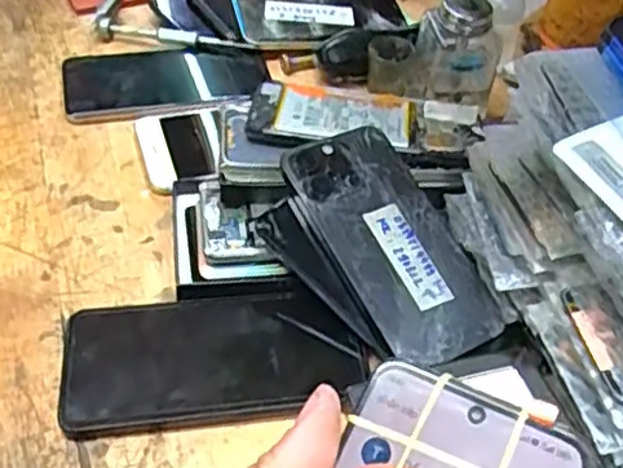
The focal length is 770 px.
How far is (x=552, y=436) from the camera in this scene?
224 millimetres

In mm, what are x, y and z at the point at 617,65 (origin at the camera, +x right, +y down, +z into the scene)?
(157, -87, 379)

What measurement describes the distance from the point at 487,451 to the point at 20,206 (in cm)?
37.2

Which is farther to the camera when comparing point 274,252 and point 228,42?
point 228,42

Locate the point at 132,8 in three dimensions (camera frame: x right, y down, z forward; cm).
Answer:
(-15.0, -19.2, 65.6)

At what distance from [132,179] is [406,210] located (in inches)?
7.59

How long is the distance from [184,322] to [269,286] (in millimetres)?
55

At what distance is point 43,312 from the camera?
0.45 meters

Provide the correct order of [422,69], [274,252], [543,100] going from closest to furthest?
[543,100] → [274,252] → [422,69]

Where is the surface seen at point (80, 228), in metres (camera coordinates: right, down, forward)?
(-0.144, -0.004, 0.497)

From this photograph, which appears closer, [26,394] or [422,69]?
[26,394]

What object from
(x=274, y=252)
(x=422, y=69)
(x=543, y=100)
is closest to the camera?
(x=543, y=100)

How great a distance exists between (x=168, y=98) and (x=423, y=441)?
0.40 meters

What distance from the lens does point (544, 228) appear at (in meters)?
0.40

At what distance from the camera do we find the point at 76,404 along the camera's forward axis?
16.03 inches

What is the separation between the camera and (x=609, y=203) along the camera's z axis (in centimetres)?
33.9

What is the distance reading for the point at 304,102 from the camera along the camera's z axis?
0.54 meters

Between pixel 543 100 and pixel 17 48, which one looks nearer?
pixel 543 100

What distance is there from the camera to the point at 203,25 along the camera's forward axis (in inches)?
25.17

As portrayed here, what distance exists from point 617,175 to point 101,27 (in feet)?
1.45

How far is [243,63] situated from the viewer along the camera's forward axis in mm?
619

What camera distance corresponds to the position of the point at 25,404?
0.42 meters

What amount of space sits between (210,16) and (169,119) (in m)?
0.12
